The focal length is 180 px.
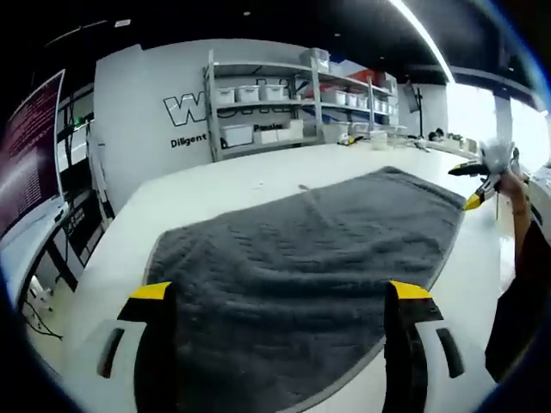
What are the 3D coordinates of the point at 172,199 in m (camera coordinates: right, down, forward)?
(-0.331, -0.020, 0.501)

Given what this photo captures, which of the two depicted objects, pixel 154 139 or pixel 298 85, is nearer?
pixel 154 139

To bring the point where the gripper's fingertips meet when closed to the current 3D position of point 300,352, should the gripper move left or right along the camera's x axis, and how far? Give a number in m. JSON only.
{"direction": "right", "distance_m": 0.020}

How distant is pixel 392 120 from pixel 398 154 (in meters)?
4.37

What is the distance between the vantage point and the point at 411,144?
1339mm

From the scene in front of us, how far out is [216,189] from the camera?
53.3 centimetres

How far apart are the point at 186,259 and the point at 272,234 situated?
13.4cm

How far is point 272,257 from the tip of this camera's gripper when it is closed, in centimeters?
10.5

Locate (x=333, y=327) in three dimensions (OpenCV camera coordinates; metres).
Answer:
(0.048, 0.107, 0.129)

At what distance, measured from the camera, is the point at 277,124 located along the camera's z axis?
290.2 centimetres

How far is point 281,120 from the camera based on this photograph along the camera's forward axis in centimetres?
291.2

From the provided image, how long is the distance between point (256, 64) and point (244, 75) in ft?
1.73

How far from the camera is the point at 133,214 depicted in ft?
1.38

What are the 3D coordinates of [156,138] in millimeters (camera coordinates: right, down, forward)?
(-1697, -925, 1986)

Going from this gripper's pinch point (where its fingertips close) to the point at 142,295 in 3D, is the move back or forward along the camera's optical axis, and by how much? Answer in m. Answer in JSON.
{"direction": "back", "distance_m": 0.047}

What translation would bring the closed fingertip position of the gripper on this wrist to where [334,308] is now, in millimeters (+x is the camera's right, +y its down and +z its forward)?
(55, 47, 23)

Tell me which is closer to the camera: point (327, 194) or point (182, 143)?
point (327, 194)

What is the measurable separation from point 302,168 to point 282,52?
3165 mm

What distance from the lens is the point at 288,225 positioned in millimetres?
298

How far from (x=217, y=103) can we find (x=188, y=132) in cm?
65.4

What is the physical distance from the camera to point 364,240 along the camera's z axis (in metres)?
0.24

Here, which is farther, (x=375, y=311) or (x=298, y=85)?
(x=298, y=85)

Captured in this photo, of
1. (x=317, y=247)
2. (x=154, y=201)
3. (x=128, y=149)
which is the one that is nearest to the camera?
(x=317, y=247)

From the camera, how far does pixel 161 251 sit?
240 millimetres

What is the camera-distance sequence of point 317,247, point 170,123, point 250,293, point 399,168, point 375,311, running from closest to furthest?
point 375,311, point 250,293, point 317,247, point 399,168, point 170,123

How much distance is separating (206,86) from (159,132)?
3.110 ft

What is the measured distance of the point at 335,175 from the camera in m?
0.57
